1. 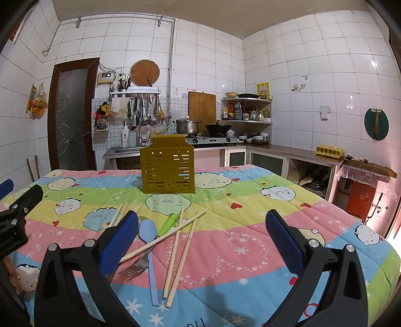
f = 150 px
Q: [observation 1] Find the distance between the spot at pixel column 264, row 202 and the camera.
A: ~341 mm
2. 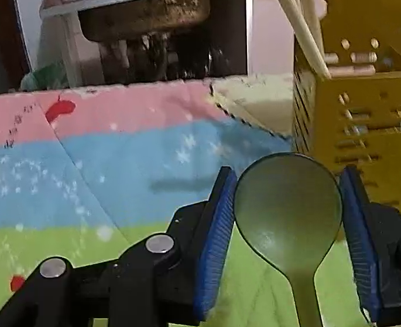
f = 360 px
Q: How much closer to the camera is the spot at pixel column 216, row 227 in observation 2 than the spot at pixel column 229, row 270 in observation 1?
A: 67 mm
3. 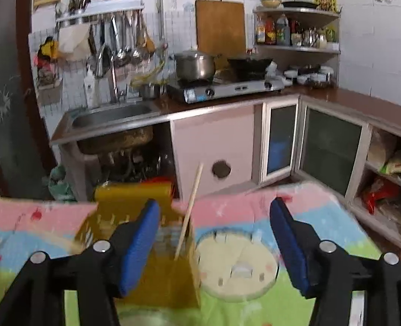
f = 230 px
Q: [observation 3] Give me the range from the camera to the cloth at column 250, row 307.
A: ~273 mm
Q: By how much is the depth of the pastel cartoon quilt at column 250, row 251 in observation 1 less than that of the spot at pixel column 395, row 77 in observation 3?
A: 933 mm
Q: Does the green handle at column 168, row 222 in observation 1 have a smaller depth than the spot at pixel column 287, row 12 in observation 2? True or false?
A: false
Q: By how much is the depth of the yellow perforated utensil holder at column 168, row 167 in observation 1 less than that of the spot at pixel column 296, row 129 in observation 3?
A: 1111 mm
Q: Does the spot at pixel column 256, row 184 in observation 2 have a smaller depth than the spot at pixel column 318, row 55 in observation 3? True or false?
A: true
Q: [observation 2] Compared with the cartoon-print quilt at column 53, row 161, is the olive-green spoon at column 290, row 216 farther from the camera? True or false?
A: false
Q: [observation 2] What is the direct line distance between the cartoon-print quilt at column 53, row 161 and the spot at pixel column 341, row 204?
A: ~290 mm
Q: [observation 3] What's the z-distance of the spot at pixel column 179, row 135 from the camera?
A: ~1207 mm
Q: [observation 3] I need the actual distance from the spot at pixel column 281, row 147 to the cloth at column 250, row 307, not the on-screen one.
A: ~1414 mm
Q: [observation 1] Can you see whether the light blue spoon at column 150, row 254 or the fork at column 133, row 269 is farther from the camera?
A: the light blue spoon
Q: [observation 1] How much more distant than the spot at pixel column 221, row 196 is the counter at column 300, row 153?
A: ~889 mm
